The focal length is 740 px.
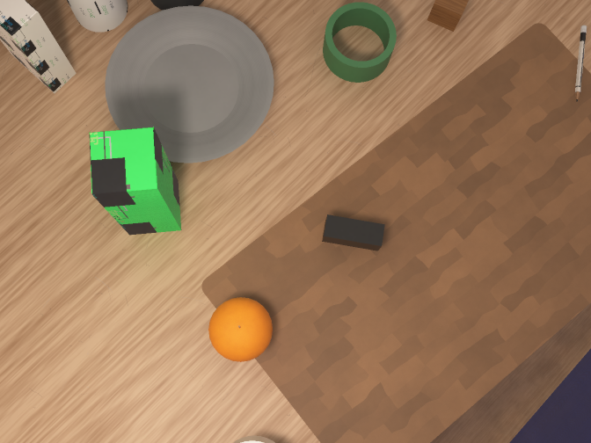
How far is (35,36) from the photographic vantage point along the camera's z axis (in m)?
0.866

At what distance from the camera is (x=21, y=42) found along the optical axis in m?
0.852

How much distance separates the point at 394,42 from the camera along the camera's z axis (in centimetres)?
97.3

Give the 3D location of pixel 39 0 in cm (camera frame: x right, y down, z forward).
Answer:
(-35.5, -30.6, 102.3)

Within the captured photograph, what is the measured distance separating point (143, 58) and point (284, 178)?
253 millimetres

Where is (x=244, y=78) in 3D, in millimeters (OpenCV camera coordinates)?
(-68, -193, 999)

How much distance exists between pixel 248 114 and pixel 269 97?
3.6cm

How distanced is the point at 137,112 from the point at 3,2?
0.707ft

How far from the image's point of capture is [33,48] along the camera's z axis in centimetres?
88.1

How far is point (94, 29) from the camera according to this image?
1.001 meters

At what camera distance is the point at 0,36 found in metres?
0.924

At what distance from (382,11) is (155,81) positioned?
318mm

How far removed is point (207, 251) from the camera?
3.125ft

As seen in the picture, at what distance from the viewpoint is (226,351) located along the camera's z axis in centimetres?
86.8

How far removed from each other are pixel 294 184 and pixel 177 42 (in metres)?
0.254

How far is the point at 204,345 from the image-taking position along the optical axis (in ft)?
3.038

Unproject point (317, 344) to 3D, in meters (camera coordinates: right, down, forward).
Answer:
(0.027, 0.156, 0.930)

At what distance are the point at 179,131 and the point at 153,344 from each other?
0.282 m
